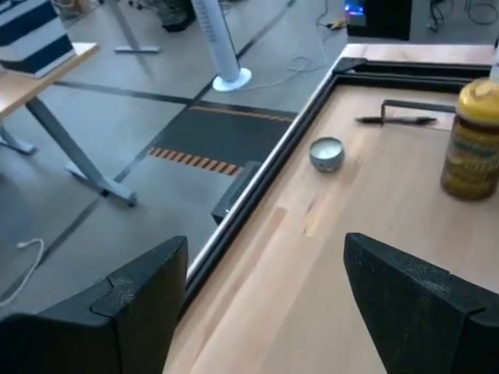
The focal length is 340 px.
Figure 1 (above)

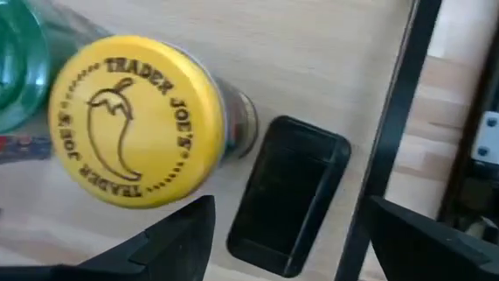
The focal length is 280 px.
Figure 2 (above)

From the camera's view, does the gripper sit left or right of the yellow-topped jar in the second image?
right
